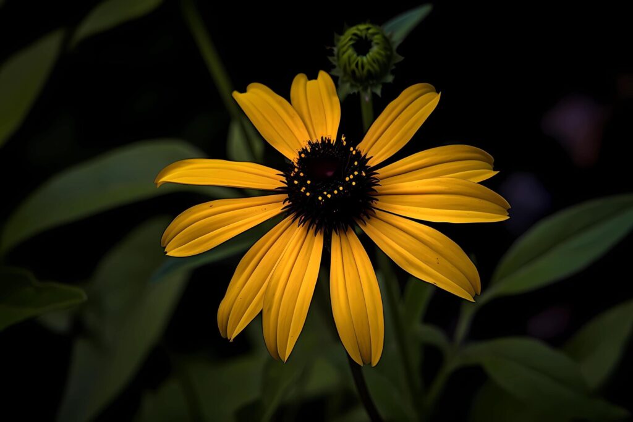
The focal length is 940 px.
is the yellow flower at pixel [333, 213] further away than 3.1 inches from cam Yes.
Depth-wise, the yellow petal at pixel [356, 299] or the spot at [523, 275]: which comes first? The yellow petal at pixel [356, 299].
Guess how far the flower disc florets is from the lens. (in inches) 7.6 inches.
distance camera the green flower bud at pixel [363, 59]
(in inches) 7.7 inches.
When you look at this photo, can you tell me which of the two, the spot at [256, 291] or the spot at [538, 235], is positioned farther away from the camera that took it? The spot at [538, 235].
